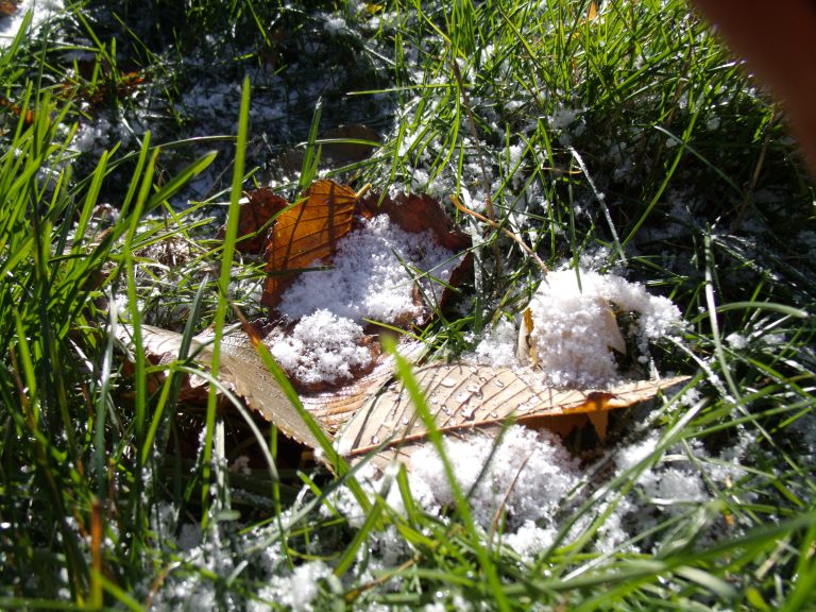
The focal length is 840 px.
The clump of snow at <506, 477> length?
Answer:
Roughly 0.044 m at its longest.
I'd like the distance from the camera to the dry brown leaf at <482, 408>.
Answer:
I'd say 0.203 m.
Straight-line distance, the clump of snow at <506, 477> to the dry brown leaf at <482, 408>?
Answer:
Approximately 0.020 m.
